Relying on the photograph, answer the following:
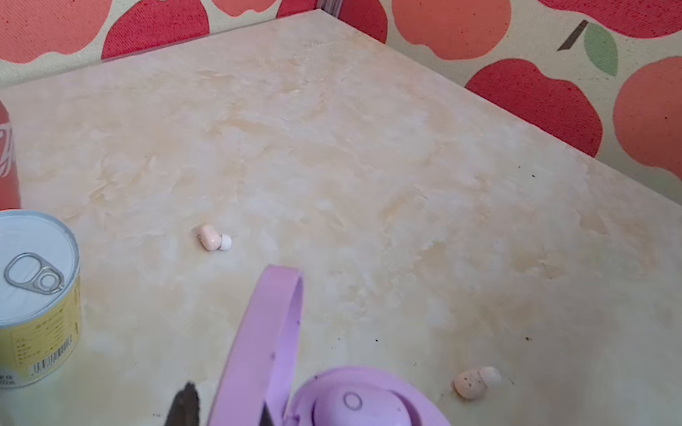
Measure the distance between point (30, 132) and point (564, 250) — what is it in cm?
51.5

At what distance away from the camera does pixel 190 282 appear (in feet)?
1.105

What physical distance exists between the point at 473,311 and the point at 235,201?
0.675 feet

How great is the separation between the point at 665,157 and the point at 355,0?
48.5 cm

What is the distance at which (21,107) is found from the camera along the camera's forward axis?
1.288ft

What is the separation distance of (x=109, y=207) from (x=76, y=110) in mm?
137

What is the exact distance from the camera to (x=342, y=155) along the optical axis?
1.683 feet

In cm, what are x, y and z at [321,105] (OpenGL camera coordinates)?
(-2.6, 12.3, -57.1)

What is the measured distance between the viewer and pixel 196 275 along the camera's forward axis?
13.47 inches

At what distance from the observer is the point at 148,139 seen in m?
0.427

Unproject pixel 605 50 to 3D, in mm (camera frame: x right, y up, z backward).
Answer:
(323, 201, -684)

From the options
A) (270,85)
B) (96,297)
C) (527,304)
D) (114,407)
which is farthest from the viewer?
(270,85)

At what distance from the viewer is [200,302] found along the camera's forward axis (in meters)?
0.328

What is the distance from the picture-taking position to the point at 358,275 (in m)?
0.402

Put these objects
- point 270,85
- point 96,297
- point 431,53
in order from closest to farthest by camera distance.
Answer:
point 96,297 < point 270,85 < point 431,53

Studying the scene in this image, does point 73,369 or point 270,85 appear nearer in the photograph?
point 73,369

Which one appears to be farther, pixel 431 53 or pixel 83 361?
pixel 431 53

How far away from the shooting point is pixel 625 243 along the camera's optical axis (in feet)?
1.828

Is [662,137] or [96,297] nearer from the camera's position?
[96,297]

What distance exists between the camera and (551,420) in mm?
374

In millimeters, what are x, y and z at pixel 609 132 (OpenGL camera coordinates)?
(338, 107, -722)

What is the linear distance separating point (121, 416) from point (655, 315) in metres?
0.444

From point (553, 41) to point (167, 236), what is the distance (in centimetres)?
59.7
